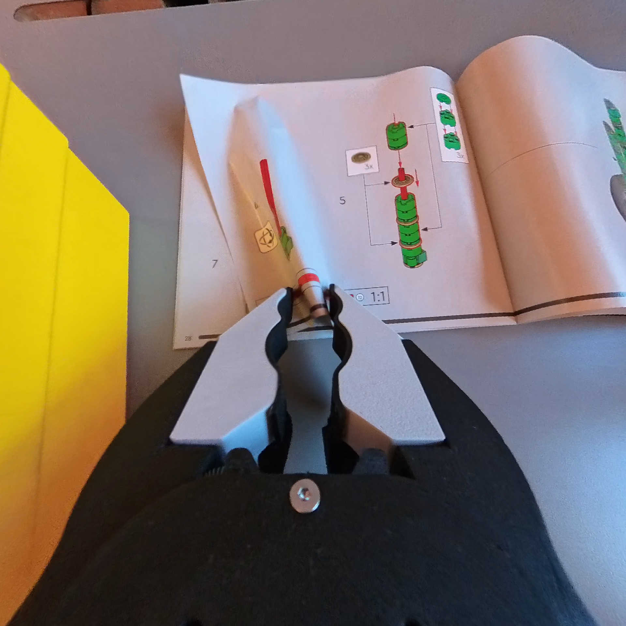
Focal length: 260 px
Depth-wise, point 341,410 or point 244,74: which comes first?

Point 341,410 is in front.

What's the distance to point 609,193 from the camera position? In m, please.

Roughly 0.139 meters.

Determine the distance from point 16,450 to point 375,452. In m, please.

approx 0.111 meters

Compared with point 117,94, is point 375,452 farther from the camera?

no

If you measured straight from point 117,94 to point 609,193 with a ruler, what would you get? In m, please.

Looks like 0.322 meters.

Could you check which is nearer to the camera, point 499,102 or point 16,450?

Point 16,450, by the look of it.

